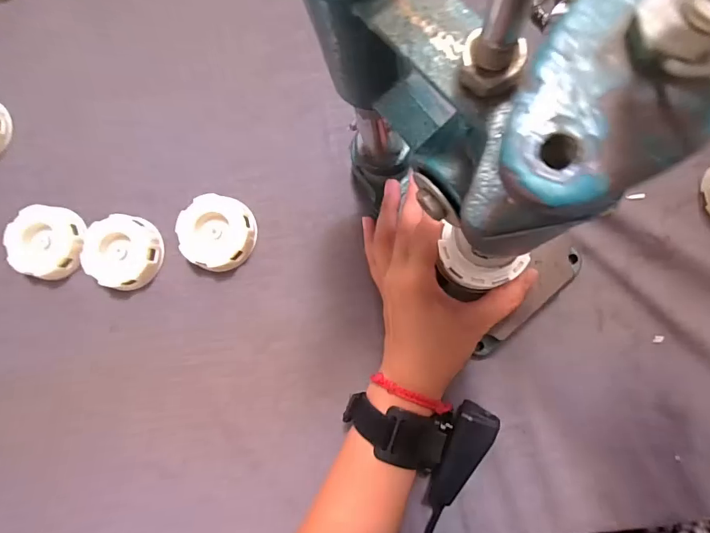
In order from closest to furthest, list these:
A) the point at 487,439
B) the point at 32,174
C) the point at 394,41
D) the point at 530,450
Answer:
the point at 394,41 → the point at 487,439 → the point at 530,450 → the point at 32,174

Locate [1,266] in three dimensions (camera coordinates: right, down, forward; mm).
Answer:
(-307, 0, 395)

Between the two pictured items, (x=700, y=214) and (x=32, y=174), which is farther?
(x=32, y=174)

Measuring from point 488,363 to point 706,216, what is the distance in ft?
0.68

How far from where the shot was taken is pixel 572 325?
0.34 meters

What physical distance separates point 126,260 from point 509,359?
33.0cm

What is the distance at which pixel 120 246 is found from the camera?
0.38 m

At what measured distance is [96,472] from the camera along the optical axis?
374 mm

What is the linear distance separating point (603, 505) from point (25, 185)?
567mm

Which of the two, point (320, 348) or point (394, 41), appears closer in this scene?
point (394, 41)

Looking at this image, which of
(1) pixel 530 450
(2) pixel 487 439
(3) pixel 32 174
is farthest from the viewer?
(3) pixel 32 174

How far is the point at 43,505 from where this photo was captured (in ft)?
1.26

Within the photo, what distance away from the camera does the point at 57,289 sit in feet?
1.32

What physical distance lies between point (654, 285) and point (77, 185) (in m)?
0.51

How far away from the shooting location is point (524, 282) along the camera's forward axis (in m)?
0.29

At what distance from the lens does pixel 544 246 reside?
1.048 ft

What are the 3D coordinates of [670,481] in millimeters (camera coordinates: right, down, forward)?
(239, 163, 322)

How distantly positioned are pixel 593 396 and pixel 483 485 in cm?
11.2

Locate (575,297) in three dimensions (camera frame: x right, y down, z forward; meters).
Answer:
(0.176, 0.025, 0.343)

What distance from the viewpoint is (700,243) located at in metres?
0.33

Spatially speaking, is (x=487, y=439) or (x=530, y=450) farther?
(x=530, y=450)

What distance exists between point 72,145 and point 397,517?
432 millimetres

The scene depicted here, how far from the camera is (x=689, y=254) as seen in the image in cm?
33.0
